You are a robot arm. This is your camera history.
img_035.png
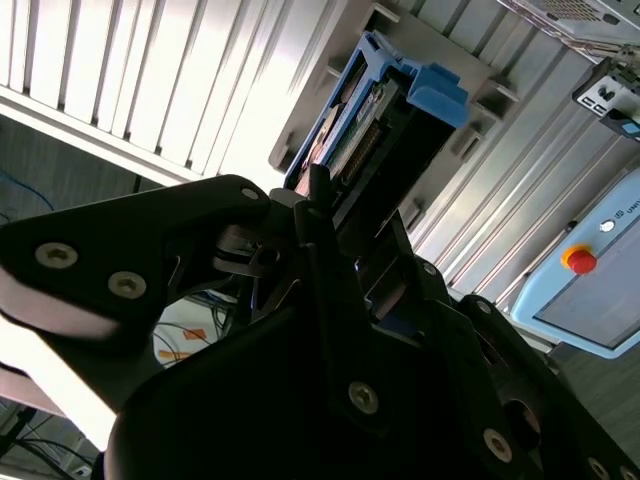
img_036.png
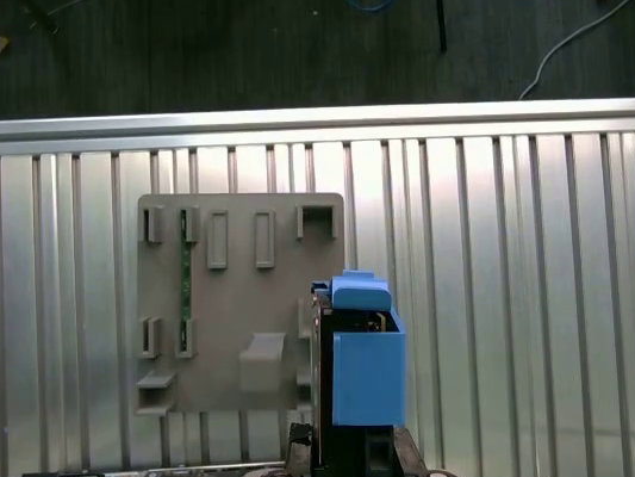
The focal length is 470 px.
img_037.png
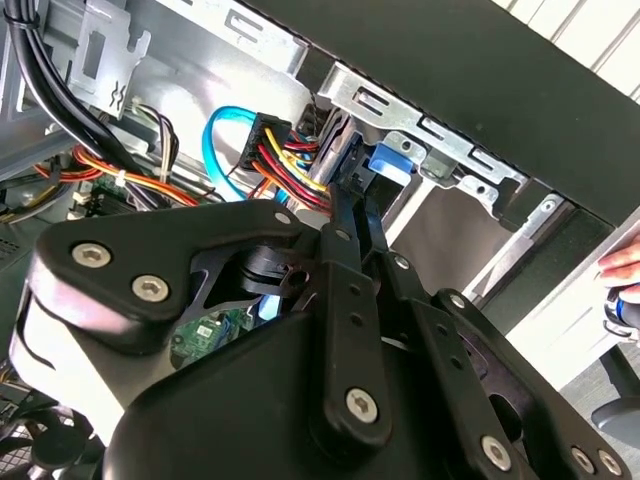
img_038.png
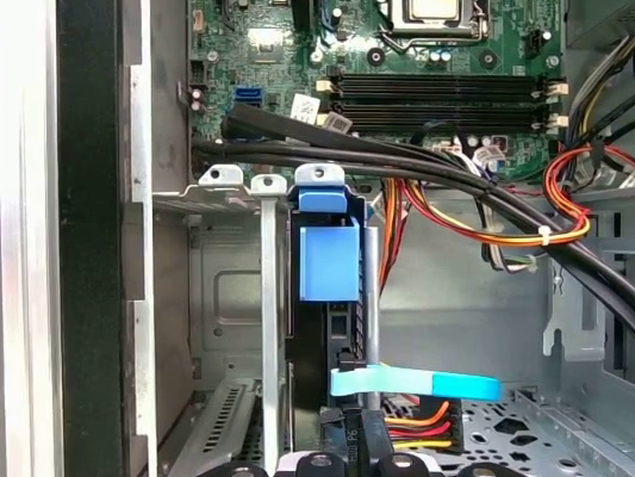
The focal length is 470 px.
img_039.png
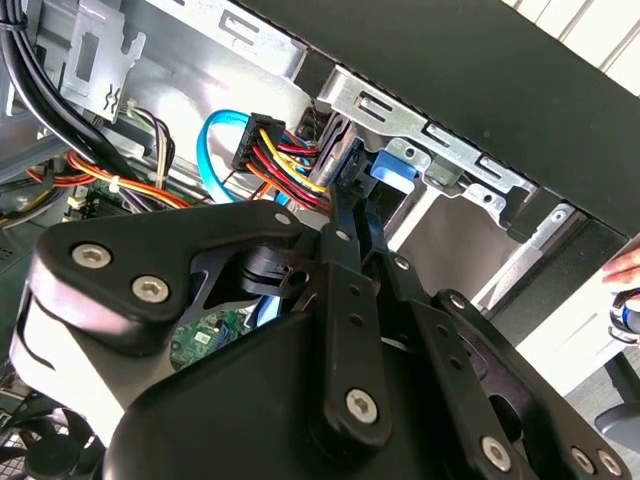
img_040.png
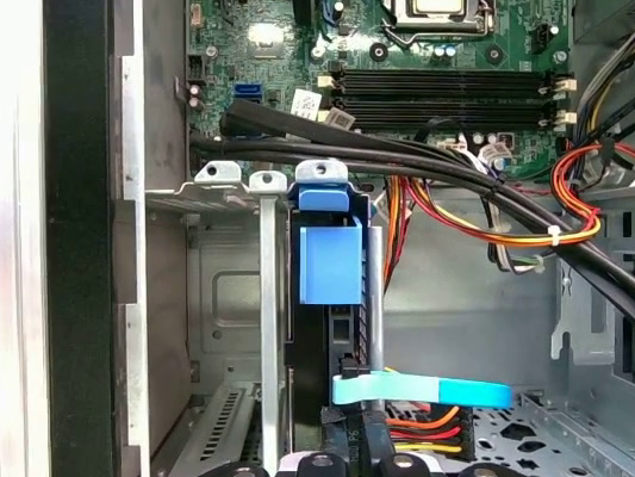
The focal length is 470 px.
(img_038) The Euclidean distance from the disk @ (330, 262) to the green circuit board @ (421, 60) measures 200 millimeters.
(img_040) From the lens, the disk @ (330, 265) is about 157 millimeters away.
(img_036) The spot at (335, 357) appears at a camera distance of 123 millimeters.
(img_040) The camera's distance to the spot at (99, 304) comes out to 139 millimeters.
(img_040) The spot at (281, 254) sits 167 millimeters from the camera.
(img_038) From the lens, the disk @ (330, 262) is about 166 millimeters away.
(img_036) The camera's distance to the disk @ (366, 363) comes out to 123 millimeters.
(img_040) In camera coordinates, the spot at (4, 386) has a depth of 311 millimeters.
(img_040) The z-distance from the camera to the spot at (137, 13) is 146 millimeters.
